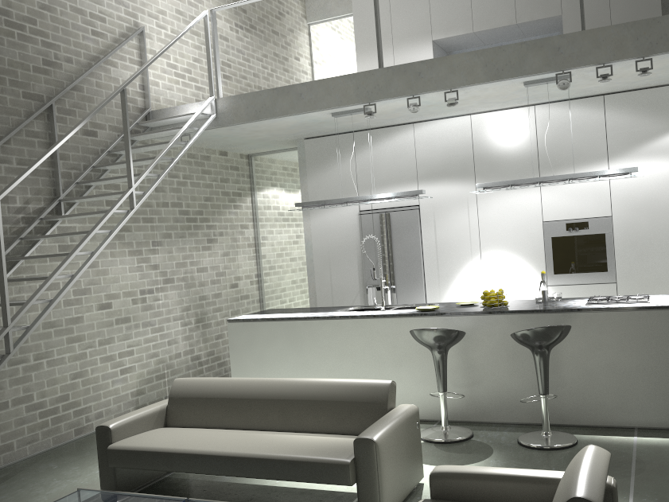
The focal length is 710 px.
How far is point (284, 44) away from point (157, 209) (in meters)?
4.38

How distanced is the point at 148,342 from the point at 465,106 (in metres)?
4.26

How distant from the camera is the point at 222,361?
29.4ft

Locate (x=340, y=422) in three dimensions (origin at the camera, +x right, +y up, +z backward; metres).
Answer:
(0.04, -1.16, -4.74)

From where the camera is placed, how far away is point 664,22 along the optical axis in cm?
578

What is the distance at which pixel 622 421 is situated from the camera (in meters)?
5.65

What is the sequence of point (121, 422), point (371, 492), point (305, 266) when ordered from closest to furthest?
1. point (371, 492)
2. point (121, 422)
3. point (305, 266)

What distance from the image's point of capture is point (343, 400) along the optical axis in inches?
188

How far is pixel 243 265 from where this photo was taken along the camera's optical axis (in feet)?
31.4

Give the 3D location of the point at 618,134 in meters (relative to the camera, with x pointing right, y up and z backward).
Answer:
(2.94, 1.20, -7.33)

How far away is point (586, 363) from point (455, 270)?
2.54 metres

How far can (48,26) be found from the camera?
22.0 feet

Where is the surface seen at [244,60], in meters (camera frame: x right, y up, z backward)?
(-1.27, 2.68, -9.98)

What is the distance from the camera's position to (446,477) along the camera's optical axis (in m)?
3.33

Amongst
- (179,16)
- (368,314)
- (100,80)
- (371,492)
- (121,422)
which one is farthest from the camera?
(179,16)

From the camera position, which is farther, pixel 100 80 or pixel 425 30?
pixel 425 30

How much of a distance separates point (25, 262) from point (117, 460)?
94.4 inches

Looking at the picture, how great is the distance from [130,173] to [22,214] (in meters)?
1.04

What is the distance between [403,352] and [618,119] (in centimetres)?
337

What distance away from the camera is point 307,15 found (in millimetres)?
11937

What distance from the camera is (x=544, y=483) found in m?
3.14

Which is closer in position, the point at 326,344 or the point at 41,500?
the point at 41,500

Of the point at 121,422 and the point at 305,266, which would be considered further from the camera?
the point at 305,266
